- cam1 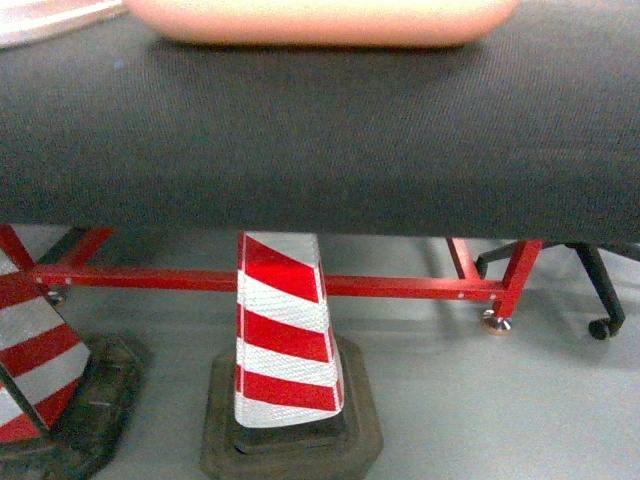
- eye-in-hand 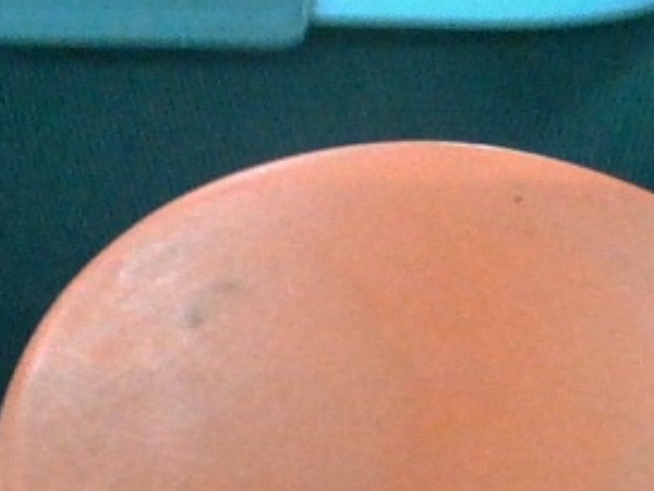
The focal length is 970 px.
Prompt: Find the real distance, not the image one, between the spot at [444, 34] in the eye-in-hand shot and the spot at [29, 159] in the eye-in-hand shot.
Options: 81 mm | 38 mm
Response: 81 mm

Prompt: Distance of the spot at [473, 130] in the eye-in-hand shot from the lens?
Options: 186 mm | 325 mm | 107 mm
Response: 186 mm

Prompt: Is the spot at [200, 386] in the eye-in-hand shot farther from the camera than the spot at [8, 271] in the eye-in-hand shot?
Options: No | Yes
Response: No

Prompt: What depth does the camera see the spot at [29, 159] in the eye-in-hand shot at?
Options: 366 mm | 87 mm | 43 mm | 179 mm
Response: 179 mm

